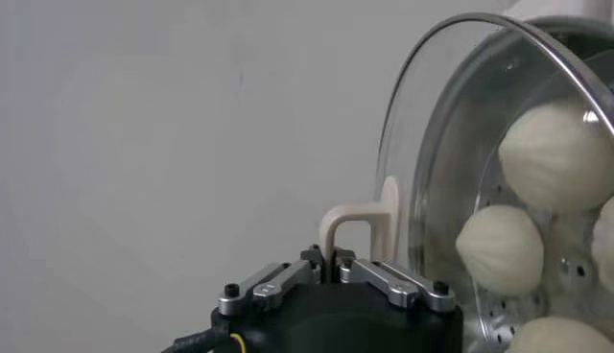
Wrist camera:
[request] Guess how far pixel (532, 219) is from the lens.
A: 255 mm
B: 465 mm
[reply] A
[request] Compute the depth difference, pixel (61, 19) minus pixel (464, 229).
A: 220 mm
B: 110 mm
C: 882 mm
D: 441 mm
[reply] A
[request] From this vantage point, how far off is pixel (377, 141)?
A: 273 mm
B: 507 mm
[reply] B
[request] Please verify whether the lens is less than 1000 mm from pixel (73, 49).
A: Yes
B: No
[reply] A
[request] If I'm looking through this camera, how far away is pixel (144, 84)?
A: 512 mm
B: 745 mm
C: 1085 mm
[reply] A
